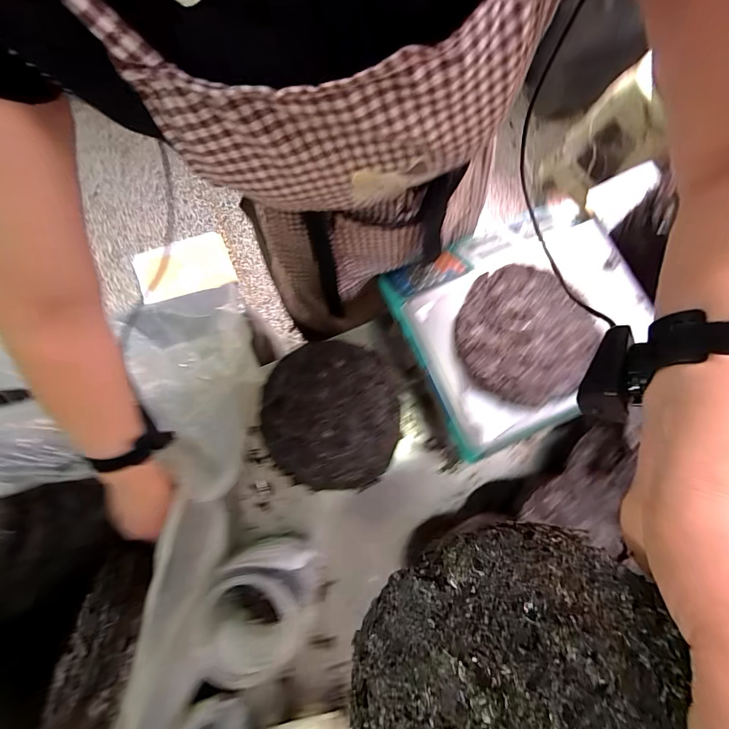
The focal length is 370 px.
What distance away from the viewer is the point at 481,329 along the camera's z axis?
20.08 inches

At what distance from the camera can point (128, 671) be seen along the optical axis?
36.9 centimetres

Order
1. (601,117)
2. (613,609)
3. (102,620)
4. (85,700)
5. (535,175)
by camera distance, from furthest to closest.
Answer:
1. (535,175)
2. (601,117)
3. (102,620)
4. (85,700)
5. (613,609)

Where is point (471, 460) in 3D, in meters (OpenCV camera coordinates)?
(0.158, 0.141, 0.544)

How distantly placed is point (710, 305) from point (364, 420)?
0.371 m

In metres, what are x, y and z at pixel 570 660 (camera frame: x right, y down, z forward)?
(0.106, 0.152, 0.190)

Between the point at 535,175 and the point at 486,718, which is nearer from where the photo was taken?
the point at 486,718

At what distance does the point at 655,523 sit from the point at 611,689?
0.271 ft

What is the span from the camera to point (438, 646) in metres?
0.217

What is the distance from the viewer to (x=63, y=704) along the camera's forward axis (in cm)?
34.0

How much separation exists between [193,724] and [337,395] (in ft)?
1.677

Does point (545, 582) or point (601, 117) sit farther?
point (601, 117)

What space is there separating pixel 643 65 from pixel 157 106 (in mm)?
1400

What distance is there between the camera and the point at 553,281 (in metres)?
0.517

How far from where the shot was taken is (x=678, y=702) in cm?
16.6

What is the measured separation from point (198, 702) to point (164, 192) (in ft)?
5.209

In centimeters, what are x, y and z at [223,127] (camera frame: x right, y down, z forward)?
(-8.4, -14.2, 22.2)

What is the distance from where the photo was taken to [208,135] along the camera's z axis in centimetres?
22.5

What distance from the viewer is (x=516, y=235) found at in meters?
0.606

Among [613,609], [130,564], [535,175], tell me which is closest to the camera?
[613,609]

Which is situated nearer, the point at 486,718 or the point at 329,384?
the point at 486,718

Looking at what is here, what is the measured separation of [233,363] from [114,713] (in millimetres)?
457

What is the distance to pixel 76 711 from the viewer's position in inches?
13.48
